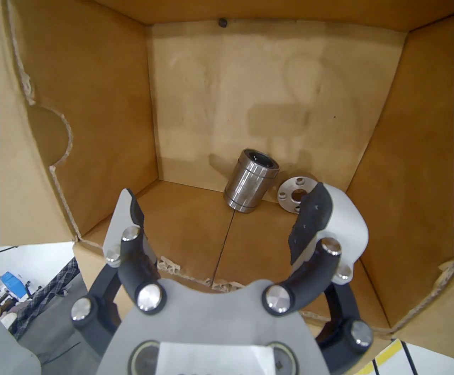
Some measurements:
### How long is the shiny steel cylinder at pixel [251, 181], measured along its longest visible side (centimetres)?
Approximately 8.3 centimetres.

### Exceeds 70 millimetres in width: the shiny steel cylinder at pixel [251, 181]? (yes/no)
No

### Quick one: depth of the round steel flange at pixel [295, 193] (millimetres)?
About 230 millimetres from the camera.

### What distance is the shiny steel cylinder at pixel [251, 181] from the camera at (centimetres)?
I'd say 20.6 centimetres.

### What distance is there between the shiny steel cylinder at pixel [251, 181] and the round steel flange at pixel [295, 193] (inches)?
2.8 inches

